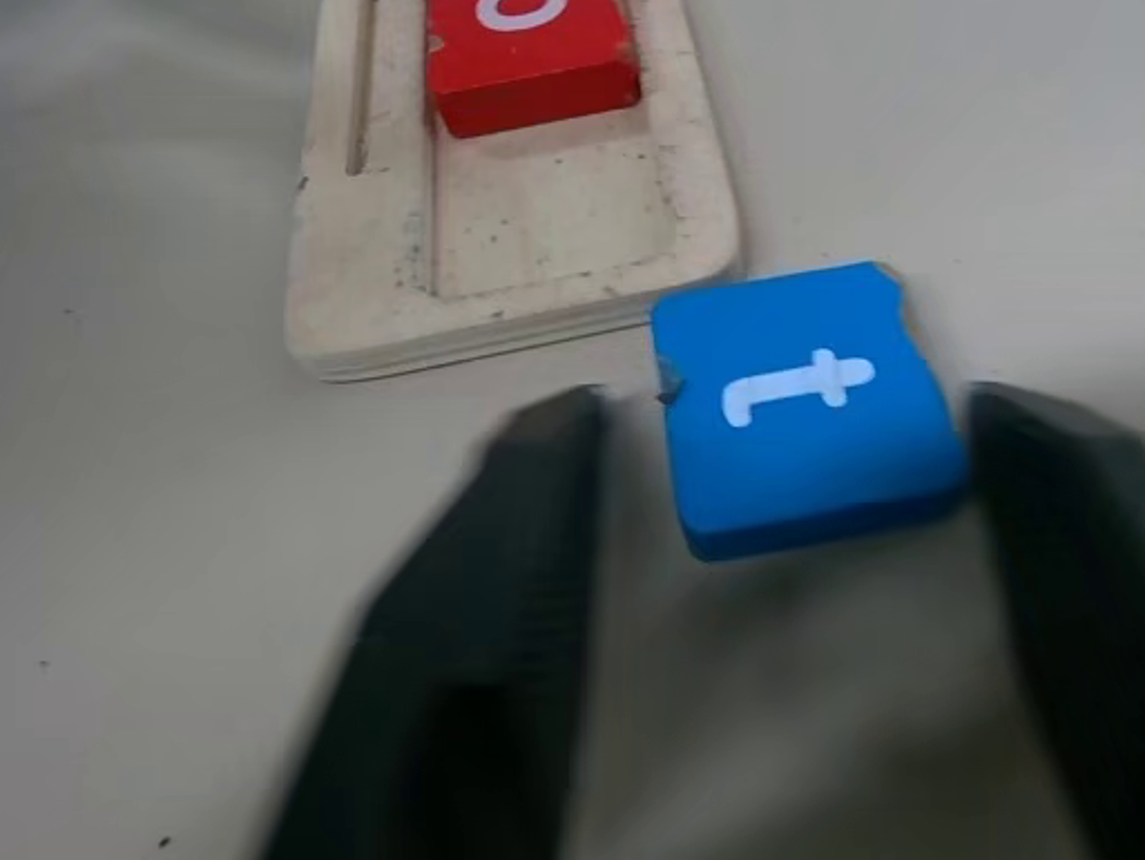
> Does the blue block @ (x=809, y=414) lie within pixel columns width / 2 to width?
yes
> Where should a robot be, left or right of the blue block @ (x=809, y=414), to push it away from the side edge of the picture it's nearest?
right
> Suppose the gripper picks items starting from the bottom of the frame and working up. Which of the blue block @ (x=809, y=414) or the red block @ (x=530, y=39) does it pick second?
the red block
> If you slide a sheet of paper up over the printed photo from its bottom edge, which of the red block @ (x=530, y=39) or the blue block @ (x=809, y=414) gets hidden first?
the blue block
